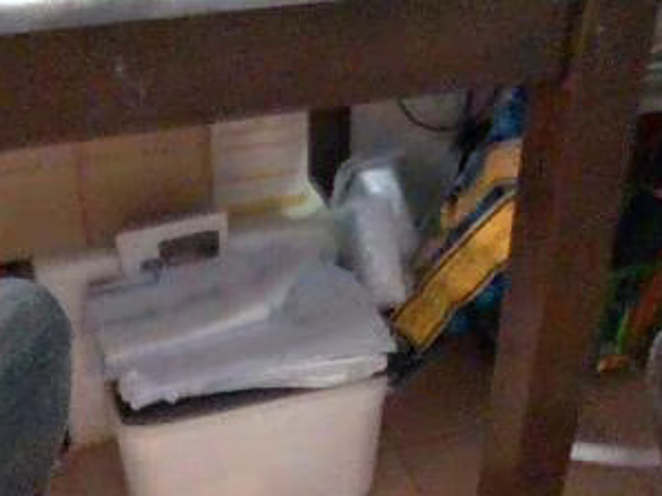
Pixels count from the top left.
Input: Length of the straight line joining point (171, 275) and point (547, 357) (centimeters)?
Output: ~45.7 cm
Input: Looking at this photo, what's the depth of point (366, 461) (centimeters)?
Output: About 104.9 cm.
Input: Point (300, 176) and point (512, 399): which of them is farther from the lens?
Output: I'd go with point (300, 176).
